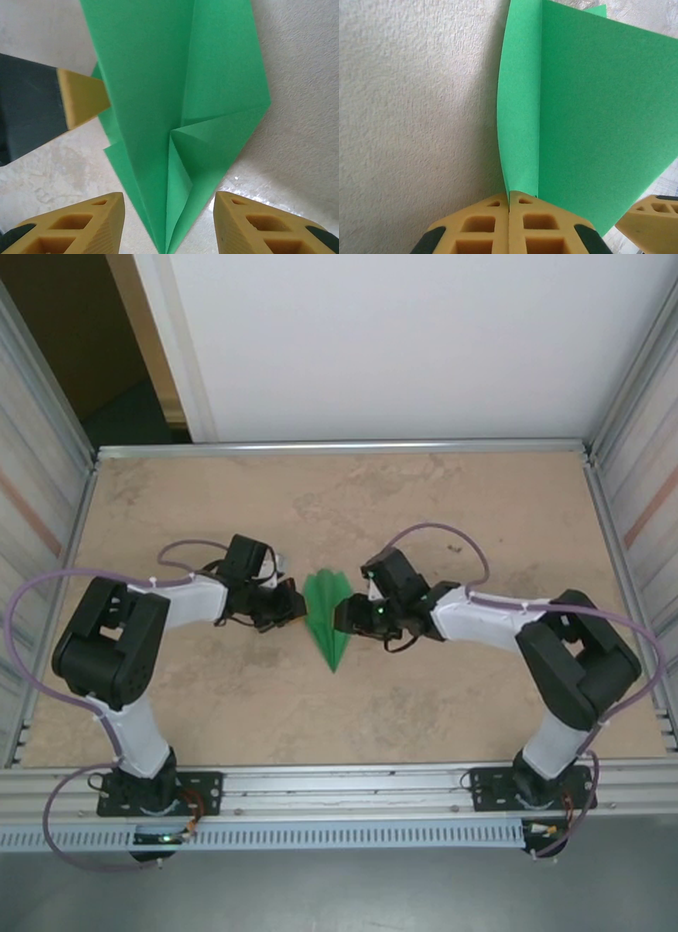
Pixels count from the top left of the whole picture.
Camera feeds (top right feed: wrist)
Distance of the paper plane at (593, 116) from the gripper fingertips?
Around 55 millimetres.

